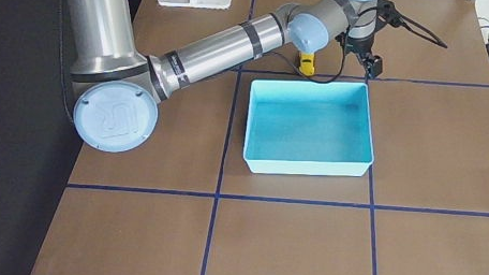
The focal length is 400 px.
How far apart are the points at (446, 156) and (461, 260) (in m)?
0.269
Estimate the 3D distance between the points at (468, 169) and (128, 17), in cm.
91.5
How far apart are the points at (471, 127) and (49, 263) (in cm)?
114.5
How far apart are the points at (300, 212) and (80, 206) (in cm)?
55.9
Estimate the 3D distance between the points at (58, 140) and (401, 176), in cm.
98.0
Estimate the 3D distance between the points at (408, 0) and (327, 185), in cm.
77.2
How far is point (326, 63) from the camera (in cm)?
127.0
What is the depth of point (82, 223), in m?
0.984
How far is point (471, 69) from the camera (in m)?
1.258
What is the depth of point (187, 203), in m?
1.011
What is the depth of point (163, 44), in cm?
131.7
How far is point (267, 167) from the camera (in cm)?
102.3
